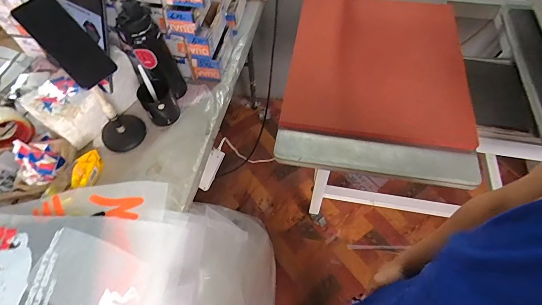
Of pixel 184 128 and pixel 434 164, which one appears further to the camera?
pixel 184 128

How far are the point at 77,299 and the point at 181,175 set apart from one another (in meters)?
0.306

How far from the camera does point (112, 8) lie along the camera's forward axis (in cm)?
74.1

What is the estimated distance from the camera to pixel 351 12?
0.869 meters

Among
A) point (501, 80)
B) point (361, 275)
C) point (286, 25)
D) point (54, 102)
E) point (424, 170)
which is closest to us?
point (424, 170)

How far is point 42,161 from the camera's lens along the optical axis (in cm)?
74.9

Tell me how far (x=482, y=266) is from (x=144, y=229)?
0.588 m

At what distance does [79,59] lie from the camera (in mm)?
563

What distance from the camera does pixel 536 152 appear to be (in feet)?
2.560

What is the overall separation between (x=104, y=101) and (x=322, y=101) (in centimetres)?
62.2

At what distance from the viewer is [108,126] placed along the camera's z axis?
83.9cm

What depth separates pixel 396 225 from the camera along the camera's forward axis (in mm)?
1507

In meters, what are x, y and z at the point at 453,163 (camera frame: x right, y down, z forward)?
(0.356, 0.020, 0.627)

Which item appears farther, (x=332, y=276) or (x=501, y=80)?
(x=332, y=276)

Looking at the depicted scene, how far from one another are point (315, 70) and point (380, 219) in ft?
2.856

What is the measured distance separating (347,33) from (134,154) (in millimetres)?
659

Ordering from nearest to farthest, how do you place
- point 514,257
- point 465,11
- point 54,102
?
1. point 514,257
2. point 54,102
3. point 465,11

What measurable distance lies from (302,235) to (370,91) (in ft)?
2.527

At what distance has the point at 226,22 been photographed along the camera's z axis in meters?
0.961

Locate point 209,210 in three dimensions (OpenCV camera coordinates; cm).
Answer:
(-18.4, 17.2, 96.4)

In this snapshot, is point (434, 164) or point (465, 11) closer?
point (434, 164)

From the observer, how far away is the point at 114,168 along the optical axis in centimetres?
78.5

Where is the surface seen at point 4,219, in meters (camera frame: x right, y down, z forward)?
(-0.545, 0.135, 0.655)
